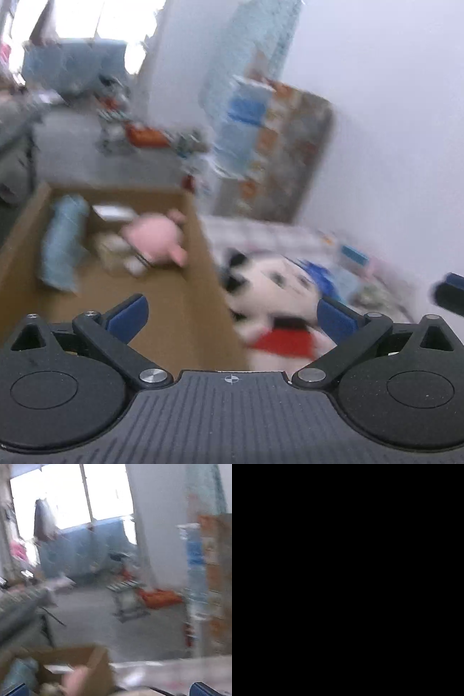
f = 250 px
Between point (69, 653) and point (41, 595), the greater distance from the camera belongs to point (41, 595).
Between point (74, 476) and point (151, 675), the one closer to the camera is point (151, 675).
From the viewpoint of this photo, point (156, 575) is 8.7 feet away.
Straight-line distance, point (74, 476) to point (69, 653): 12.3 feet.
